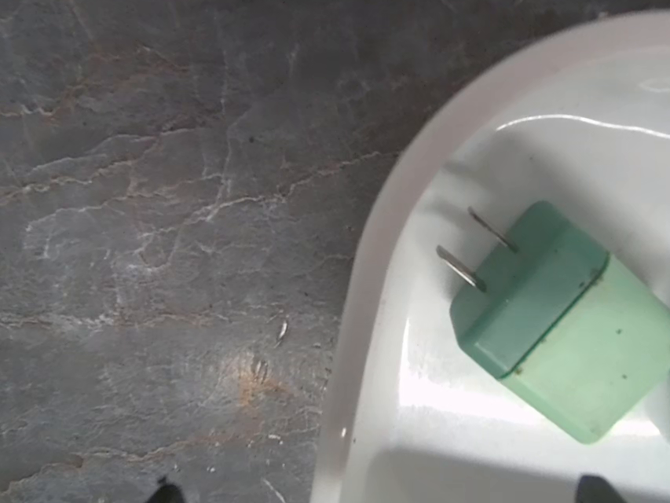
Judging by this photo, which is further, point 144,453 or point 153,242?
point 144,453

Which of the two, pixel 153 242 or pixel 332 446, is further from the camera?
pixel 153 242

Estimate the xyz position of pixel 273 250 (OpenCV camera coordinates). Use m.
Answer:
(-0.018, -0.001, 0.158)

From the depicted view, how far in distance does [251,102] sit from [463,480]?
12.9 cm

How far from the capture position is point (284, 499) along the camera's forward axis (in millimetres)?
182

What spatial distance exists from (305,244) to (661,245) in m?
0.101

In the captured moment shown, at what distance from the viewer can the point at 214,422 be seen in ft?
0.579

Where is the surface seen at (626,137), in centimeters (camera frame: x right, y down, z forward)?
(7.8, -2.8, 13.6)

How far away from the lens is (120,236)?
16.2 centimetres

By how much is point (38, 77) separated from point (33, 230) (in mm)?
42

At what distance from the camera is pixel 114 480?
0.614 ft

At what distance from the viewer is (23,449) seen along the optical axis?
18.7 cm

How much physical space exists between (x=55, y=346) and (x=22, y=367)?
1.4 centimetres

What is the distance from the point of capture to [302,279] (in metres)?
0.160

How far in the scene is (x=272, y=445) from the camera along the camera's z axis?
177mm

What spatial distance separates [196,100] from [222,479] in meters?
0.116

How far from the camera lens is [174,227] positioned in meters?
0.159

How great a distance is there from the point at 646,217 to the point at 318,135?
0.308 feet

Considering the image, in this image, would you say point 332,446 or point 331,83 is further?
point 331,83

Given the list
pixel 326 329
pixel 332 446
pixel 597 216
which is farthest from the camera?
pixel 326 329

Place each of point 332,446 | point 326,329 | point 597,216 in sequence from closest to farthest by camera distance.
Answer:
point 332,446 → point 597,216 → point 326,329

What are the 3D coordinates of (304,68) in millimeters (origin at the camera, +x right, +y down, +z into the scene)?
(-8, -46, 143)

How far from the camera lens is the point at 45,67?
0.493 ft
